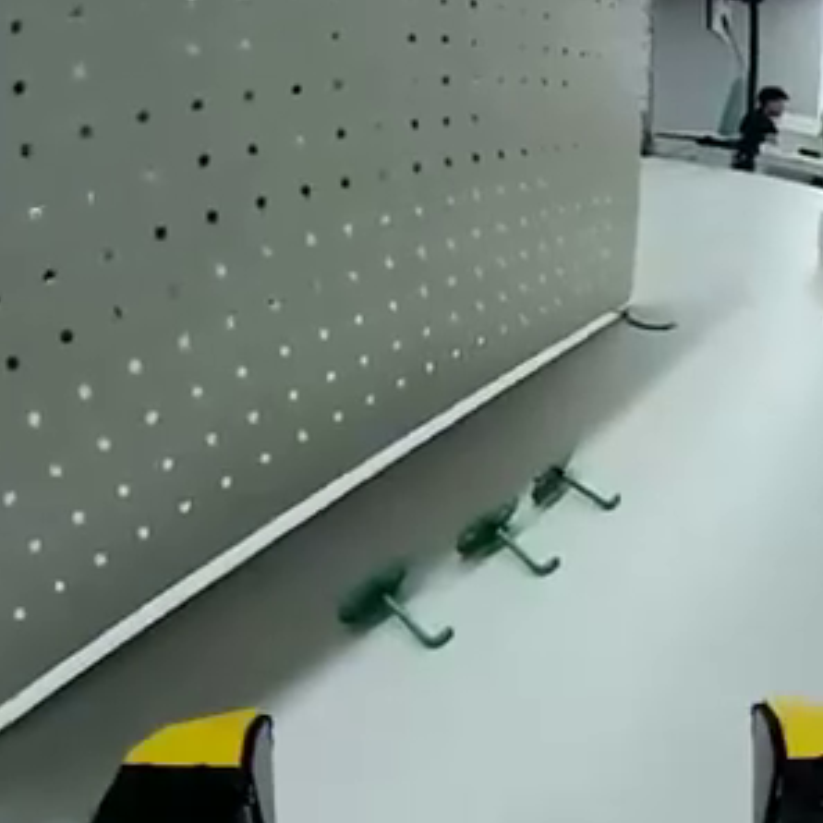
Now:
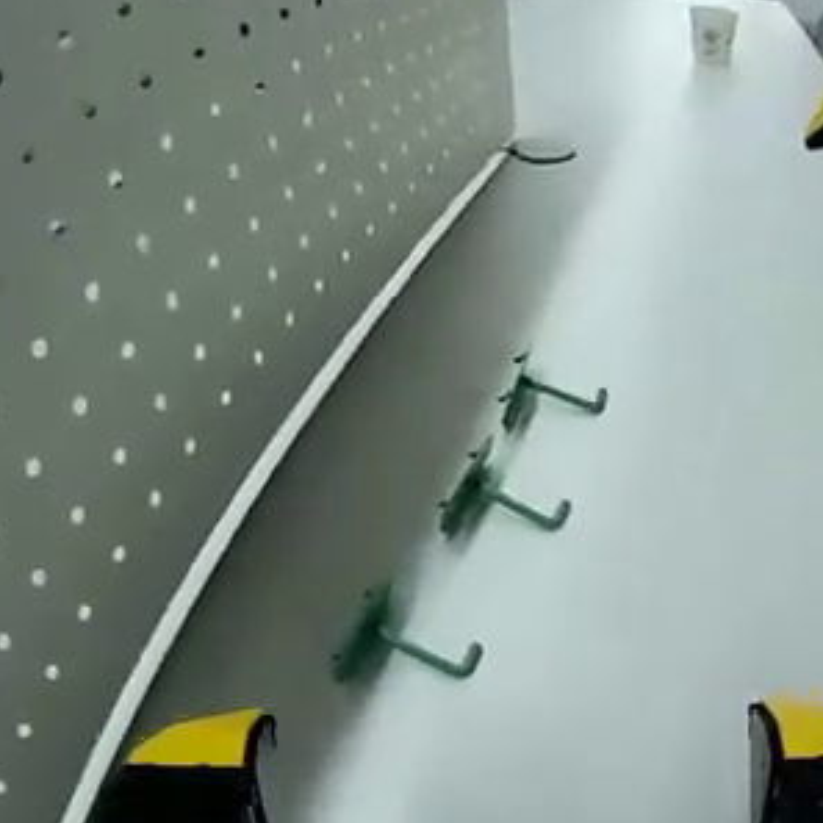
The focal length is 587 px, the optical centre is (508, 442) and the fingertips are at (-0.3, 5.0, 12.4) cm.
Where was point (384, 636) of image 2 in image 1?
[388, 603]
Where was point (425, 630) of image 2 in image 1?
[419, 610]
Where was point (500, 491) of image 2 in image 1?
[512, 541]
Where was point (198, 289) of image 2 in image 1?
[306, 349]
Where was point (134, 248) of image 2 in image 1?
[265, 305]
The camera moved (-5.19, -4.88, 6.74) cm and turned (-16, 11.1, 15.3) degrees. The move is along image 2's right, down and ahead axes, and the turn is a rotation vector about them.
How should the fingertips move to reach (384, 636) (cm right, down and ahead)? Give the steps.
Same point in image 1: (388, 603)
Lens distortion: small
Without the rotation = (388, 603) rotated by (16, -11.1, -15.3) degrees = (299, 482)
Shift in y = 482 - 636 = -154 px
Pixels from centre = 482 - 442 = 40 px
Depth = (focal length * move down - pixels from centre * move ahead) / shift = (587 * (-4.88) - 40 * 6.74) / (-154) = (-2864.56 - 269.6) / (-154) = -3134.16 / (-154) = 20.4 cm
Right of the camera: about -4.5 cm
Down from the camera: about 7.1 cm
From the fingertips = (right, down, depth) - fingertips = (-4.5, 7.1, 20.4) - (-0.3, 5.0, 12.4) = (-4.2, 2.1, 8.0) cm
Would closing now pinch that exact spot? no
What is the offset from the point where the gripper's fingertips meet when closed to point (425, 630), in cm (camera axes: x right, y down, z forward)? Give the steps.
Same point in image 1: (419, 610)
Lens distortion: small
Without the rotation = (419, 610) rotated by (16, -11.1, -15.3) degrees = (332, 479)
Shift in y = 479 - 630 = -151 px
Pixels from centre = 479 - 442 = 37 px
Depth = (focal length * move down - pixels from centre * move ahead) / shift = (587 * (-4.88) - 37 * 6.74) / (-151) = (-2864.56 - 249.38) / (-151) = -3113.94 / (-151) = 20.6 cm
Right of the camera: about -3.1 cm
Down from the camera: about 6.9 cm
From the fingertips = (right, down, depth) - fingertips = (-3.1, 6.9, 20.6) - (-0.3, 5.0, 12.4) = (-2.8, 1.9, 8.2) cm
Would closing now pinch that exact spot? no
